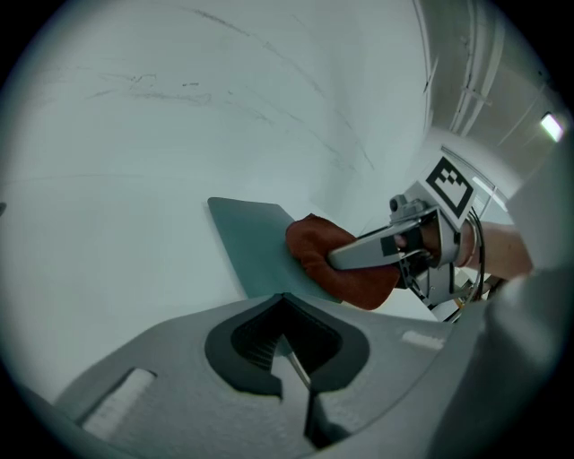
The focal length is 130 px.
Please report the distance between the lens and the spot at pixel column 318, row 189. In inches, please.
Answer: 20.5 in
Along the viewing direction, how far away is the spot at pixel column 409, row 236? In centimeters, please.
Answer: 10.7 cm
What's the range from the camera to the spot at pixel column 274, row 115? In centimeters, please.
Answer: 24.6 cm
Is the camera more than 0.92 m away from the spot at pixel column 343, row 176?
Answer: No
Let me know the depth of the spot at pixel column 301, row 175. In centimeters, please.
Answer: 41.6 cm
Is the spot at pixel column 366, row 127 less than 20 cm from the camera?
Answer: No
